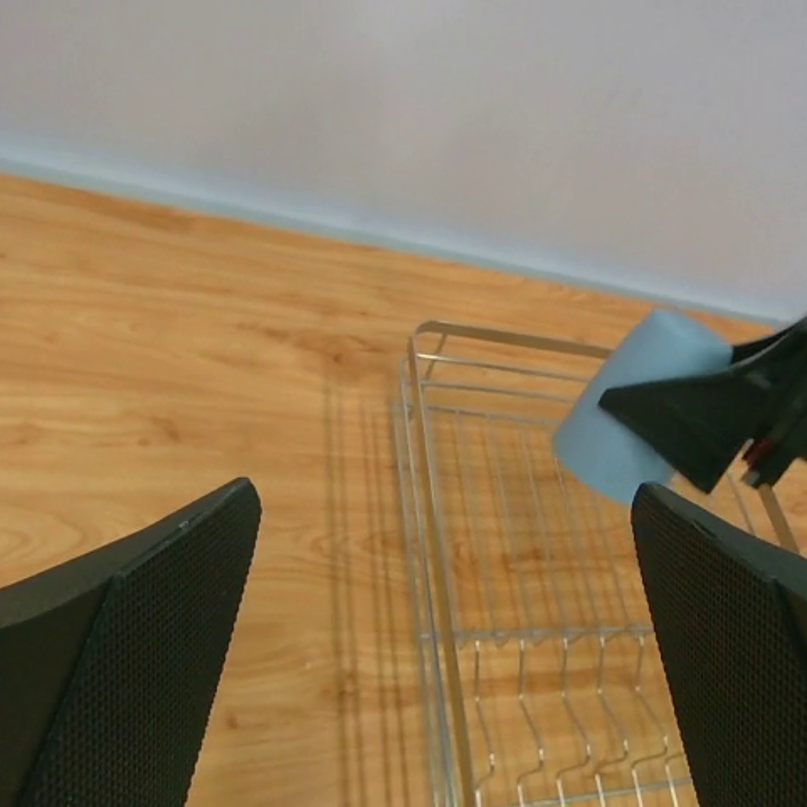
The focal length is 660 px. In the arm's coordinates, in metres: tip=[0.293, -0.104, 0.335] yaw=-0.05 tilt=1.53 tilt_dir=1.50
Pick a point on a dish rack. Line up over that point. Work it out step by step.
Dish rack: at (548, 710)
Where the gripper would land: (243, 752)
Gap right in the image ≈ 0.210 m
Gap up in the image ≈ 0.043 m
Image right, in the arm's axes = (cos(yaw), sin(yaw)) = (cos(-0.05), sin(-0.05)) = (0.999, -0.050)
Image up, in the arm's axes = (-sin(yaw), cos(yaw)) = (0.050, 0.999)
Move = gap right · image right + gap up · image up = 0.210 · (0.999, -0.050) + 0.043 · (0.050, 0.999) = (0.212, 0.032) m
New position = tip + move = (0.293, -0.104) + (0.212, 0.032) = (0.505, -0.072) m
Distance to move = √(0.212² + 0.032²) = 0.214 m
Lined up before the move (within 0.02 m)? 0.214 ≥ 0.02, so no
